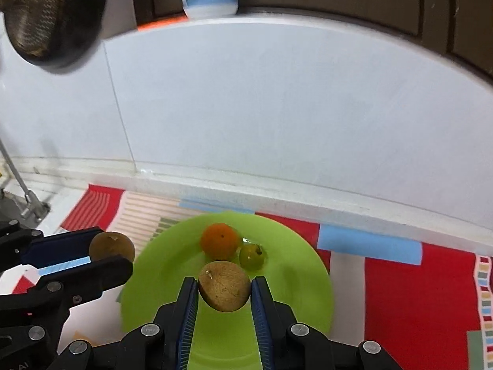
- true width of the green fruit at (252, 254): 28 mm
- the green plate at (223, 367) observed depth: 191 mm
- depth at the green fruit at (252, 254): 253 mm
